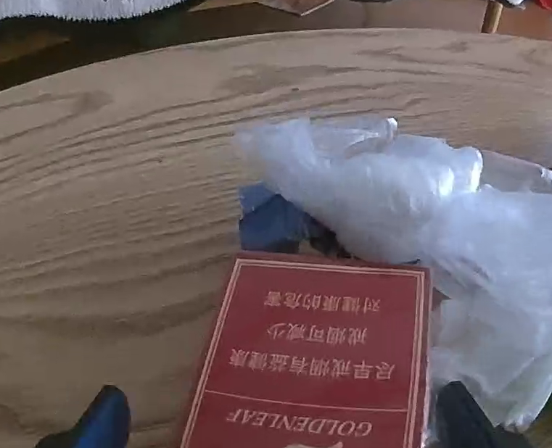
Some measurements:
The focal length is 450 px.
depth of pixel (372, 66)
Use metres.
0.269
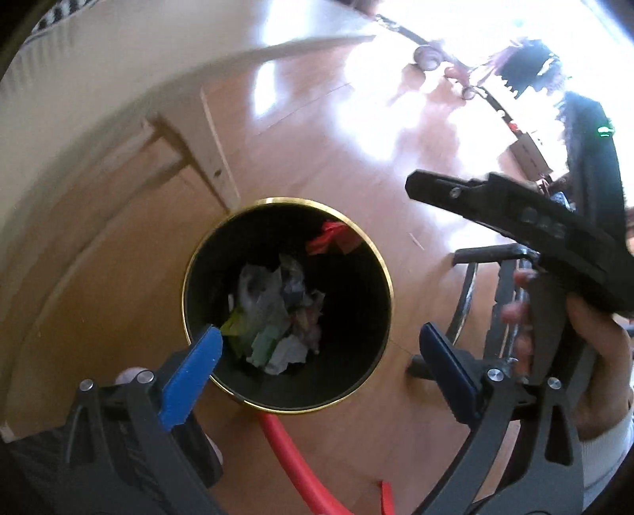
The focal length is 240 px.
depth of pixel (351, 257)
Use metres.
0.356
